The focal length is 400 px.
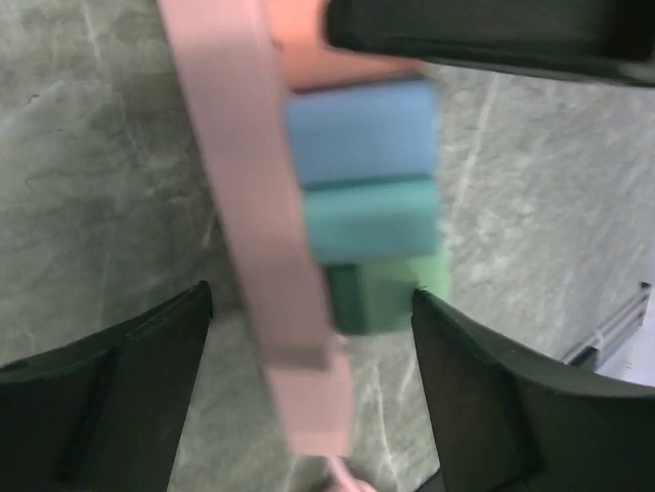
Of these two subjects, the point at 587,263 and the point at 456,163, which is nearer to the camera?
the point at 456,163

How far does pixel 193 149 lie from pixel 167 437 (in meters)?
0.096

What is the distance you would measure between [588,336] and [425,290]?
46.2 centimetres

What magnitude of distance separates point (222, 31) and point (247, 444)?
0.600 feet

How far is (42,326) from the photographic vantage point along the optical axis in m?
0.132

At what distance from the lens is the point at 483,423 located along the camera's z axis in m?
0.080

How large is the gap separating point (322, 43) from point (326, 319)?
0.090 m

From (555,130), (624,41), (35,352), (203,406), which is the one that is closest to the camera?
(624,41)

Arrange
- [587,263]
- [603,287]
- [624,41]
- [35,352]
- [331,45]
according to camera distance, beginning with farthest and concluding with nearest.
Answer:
[603,287]
[587,263]
[35,352]
[331,45]
[624,41]

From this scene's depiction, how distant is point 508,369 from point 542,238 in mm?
305

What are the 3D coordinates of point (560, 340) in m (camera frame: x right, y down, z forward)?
(0.256, 0.101, 0.434)

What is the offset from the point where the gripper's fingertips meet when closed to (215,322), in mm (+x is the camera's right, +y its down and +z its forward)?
(-41, 14, 22)

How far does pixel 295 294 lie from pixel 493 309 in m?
0.233

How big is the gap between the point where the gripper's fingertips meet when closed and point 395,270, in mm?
33

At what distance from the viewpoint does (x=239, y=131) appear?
118 mm

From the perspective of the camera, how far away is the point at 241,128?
11.8cm

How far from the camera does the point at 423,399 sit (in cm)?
29.1

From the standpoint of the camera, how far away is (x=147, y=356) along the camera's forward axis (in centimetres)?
9.8

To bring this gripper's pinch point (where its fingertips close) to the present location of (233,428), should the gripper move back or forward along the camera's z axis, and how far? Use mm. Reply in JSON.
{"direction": "forward", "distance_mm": 43}

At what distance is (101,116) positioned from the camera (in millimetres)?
127

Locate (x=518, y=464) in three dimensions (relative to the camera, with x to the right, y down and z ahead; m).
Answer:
(0.033, 0.037, 0.067)

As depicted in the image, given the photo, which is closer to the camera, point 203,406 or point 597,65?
point 597,65

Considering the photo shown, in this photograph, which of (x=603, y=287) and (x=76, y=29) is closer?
(x=76, y=29)

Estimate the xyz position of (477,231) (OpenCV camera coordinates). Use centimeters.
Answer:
(10.4, -1.2, 27.5)

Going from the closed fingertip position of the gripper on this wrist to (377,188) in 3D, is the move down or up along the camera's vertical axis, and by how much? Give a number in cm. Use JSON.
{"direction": "up", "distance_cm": 3.6}

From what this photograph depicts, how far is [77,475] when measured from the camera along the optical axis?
0.242 ft

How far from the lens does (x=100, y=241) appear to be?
13.6 centimetres
